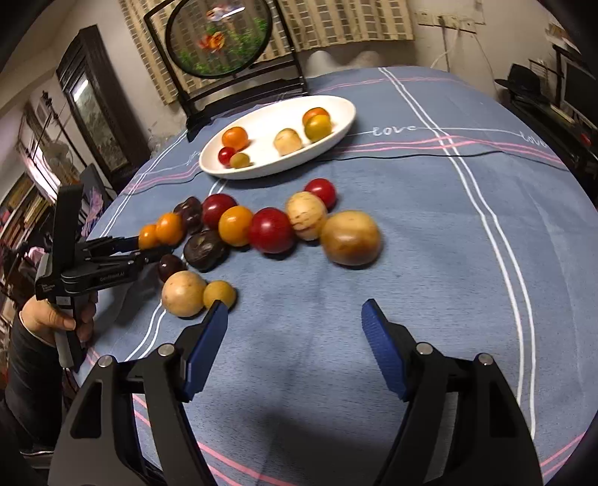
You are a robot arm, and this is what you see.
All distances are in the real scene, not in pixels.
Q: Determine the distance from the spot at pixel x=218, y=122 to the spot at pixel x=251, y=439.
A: 0.675 m
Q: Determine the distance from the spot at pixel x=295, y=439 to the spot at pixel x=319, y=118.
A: 0.330 m
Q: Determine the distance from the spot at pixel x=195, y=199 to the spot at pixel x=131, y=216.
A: 0.203 m
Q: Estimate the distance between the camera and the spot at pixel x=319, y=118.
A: 0.270 m
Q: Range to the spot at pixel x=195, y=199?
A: 0.278 m
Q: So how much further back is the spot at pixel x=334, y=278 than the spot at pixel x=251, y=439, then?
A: 0.066 m
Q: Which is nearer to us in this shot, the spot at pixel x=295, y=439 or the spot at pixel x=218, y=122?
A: The spot at pixel x=295, y=439
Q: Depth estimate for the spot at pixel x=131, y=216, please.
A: 0.360 m
